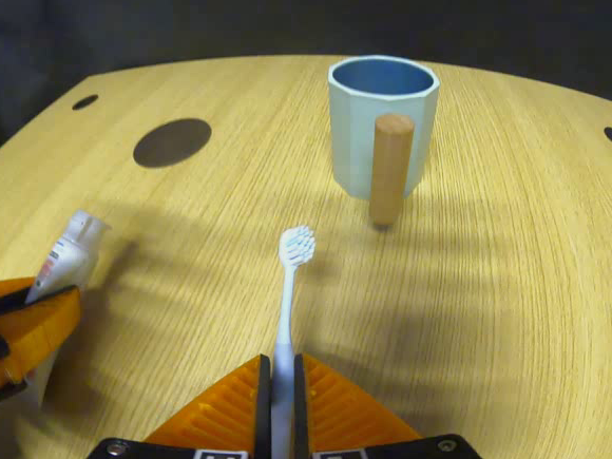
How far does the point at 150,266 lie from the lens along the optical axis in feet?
0.825

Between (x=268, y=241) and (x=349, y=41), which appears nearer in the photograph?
(x=268, y=241)

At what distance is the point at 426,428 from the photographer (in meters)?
0.165

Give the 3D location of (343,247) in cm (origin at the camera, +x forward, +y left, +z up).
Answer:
(25.5, -2.9, -1.5)

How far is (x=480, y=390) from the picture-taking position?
172 mm

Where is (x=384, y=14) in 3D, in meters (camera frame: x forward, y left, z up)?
(0.380, -0.121, 0.343)

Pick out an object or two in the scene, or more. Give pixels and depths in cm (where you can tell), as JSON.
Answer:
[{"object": "cup", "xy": [382, 123], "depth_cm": 19.3}, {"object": "toothbrush", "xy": [288, 303]}]

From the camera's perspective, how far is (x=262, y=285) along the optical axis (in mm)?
235

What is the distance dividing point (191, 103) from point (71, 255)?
32.1 cm

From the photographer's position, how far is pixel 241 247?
0.257 meters

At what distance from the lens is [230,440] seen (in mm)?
83

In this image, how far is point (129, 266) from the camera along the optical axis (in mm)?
253

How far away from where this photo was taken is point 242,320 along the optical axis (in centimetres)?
21.8

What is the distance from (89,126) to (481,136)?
0.546 metres

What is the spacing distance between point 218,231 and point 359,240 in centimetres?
11.3

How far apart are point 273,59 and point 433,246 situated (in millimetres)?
425

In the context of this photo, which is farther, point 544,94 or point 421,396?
point 544,94

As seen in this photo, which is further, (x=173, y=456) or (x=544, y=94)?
(x=544, y=94)
